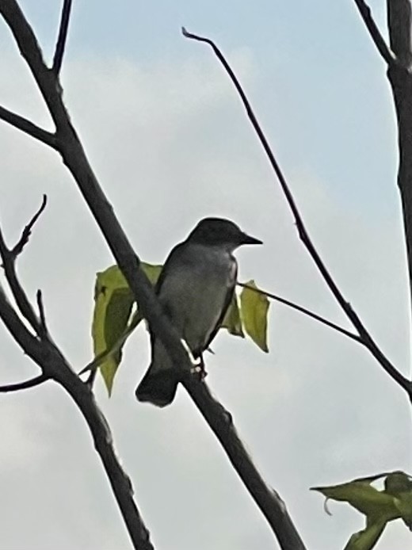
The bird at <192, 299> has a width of 0.06 meters.
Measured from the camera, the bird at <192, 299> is 1.59 meters away.
